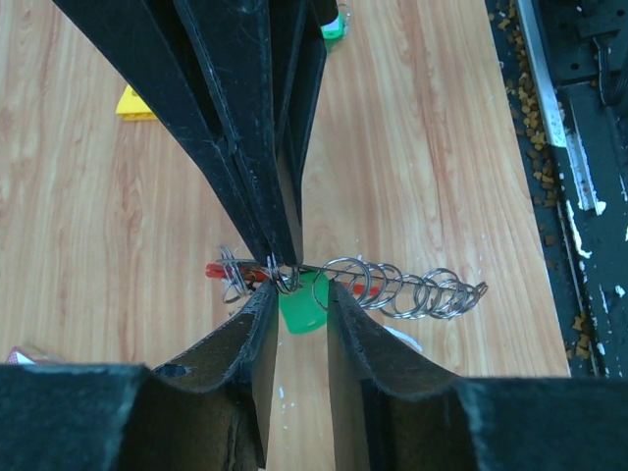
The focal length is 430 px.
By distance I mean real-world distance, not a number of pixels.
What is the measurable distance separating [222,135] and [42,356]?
1.335 feet

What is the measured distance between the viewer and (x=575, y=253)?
317 millimetres

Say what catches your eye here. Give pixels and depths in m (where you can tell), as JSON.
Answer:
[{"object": "keyring", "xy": [404, 290]}, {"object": "green plastic tag", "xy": [304, 312], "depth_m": 0.162}, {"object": "small yellow block", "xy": [134, 102]}]

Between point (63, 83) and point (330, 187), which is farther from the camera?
point (63, 83)

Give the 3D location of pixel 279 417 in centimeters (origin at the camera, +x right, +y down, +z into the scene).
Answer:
(-2.8, 14.6, 33.7)

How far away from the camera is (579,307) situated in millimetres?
310

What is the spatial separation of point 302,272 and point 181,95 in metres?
0.07

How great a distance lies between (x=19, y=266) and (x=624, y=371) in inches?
21.98

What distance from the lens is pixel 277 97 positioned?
0.386 ft

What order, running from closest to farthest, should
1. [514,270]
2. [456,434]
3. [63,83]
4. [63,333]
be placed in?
[456,434], [514,270], [63,333], [63,83]

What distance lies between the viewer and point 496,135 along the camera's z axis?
1.154 ft

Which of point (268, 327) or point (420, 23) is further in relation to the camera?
point (420, 23)

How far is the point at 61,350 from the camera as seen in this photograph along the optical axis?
40.8 centimetres

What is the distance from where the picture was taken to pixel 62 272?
433 millimetres

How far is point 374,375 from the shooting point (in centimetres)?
7.4

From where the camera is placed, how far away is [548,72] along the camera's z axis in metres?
0.36

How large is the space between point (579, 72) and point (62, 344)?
0.52 m

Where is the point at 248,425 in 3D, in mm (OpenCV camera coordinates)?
(-13, 38, 84)
